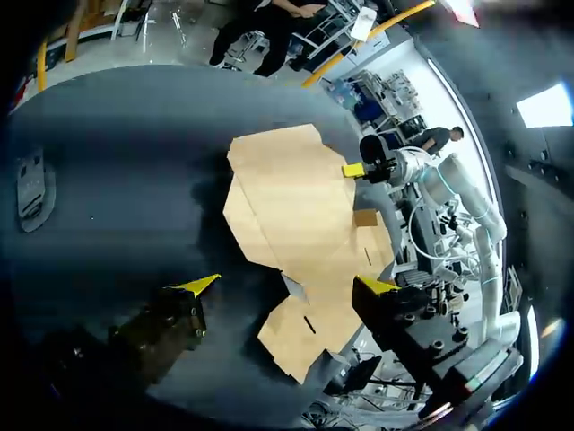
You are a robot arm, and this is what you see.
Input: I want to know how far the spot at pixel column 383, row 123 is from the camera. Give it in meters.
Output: 3.610 m.
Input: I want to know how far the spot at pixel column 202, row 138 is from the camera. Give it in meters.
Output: 0.248 m.
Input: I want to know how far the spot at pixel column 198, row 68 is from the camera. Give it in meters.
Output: 0.285 m.
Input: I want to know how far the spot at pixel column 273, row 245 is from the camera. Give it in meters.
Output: 0.244 m.
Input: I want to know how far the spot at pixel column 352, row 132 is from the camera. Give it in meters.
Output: 0.720 m.
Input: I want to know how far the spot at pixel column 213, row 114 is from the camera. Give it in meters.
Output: 0.275 m.
